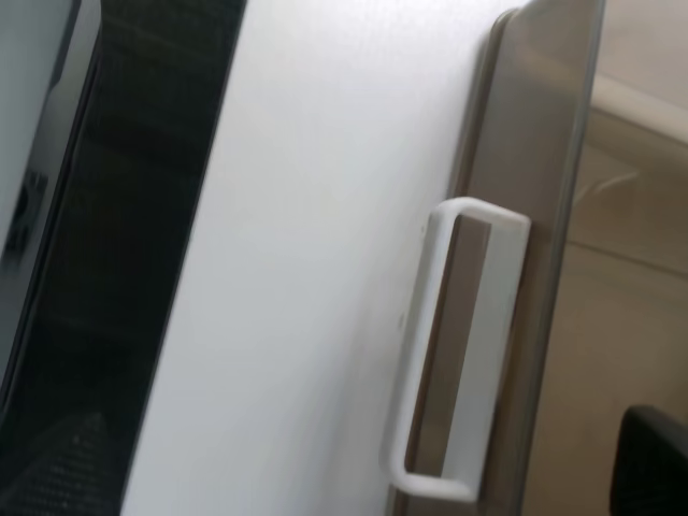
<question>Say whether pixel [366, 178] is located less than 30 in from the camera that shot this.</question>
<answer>yes</answer>
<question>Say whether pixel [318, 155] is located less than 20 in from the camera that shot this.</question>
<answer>yes</answer>
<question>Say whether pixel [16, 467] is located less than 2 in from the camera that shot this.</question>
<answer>no</answer>
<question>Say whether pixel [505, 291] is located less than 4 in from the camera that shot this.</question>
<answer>no</answer>
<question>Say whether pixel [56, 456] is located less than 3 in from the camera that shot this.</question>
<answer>no</answer>
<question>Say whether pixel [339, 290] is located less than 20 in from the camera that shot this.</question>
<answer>yes</answer>
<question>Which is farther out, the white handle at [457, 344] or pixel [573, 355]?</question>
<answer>pixel [573, 355]</answer>
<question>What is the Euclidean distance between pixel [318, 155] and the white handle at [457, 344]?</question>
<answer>3.8 in</answer>
